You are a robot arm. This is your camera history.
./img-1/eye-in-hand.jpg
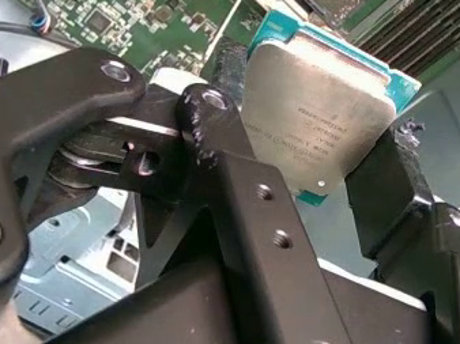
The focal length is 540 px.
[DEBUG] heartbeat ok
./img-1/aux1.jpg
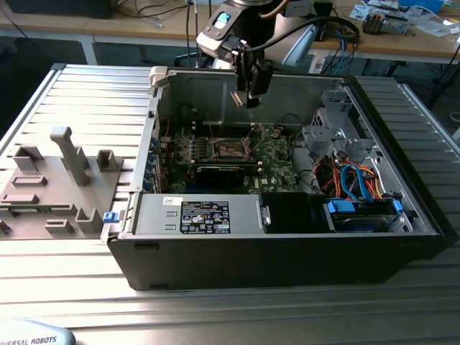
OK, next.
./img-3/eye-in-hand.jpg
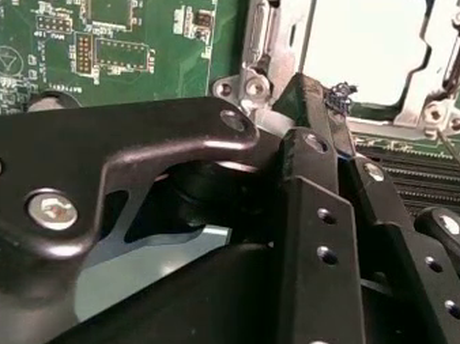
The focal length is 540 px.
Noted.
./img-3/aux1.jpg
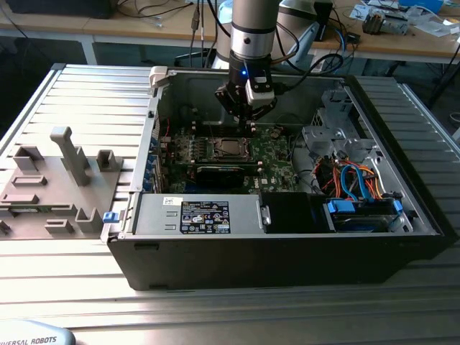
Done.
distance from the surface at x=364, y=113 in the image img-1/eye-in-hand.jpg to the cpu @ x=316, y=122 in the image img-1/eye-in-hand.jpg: 13 mm
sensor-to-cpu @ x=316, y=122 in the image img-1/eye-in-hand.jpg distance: 141 mm
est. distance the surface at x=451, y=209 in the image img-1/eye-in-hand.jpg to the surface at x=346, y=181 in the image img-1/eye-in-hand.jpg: 37 mm
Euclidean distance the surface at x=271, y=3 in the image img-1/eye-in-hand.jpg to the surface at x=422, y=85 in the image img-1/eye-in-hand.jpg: 106 mm
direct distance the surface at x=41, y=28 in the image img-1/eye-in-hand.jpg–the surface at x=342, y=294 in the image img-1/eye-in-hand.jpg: 260 mm
